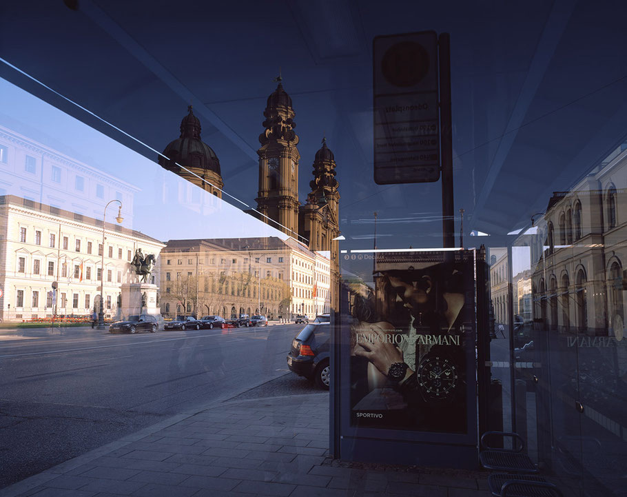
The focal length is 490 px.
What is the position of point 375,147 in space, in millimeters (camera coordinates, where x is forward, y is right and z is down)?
(3744, 476, -774)

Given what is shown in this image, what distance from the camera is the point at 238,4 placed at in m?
2.61

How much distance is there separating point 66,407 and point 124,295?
8.34ft

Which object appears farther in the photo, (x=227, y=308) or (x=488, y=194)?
(x=227, y=308)

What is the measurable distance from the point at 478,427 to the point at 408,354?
879 mm

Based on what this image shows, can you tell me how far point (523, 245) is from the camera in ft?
12.3

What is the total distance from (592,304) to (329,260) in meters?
2.21

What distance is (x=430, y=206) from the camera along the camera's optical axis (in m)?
4.68

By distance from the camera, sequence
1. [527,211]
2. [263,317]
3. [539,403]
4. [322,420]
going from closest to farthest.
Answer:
[539,403] → [527,211] → [322,420] → [263,317]

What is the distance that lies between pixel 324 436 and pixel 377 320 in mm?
1749

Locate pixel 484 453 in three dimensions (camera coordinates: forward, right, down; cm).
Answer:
(305, 107, 127)

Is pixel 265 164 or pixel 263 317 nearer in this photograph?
pixel 265 164

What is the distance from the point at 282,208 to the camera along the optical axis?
4820mm

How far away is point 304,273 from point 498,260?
2.00 m

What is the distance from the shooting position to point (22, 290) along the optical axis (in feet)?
19.0

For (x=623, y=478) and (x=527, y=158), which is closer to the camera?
(x=623, y=478)

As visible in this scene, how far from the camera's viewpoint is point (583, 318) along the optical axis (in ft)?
7.75

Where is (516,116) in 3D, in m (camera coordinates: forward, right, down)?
(3.55, 1.47, -0.95)

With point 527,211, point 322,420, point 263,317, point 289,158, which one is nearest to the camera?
point 289,158

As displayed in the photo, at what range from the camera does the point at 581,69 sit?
112 inches

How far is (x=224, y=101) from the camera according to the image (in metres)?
3.69

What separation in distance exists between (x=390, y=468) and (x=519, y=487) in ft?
4.87

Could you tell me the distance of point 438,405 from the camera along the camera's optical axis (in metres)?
3.69
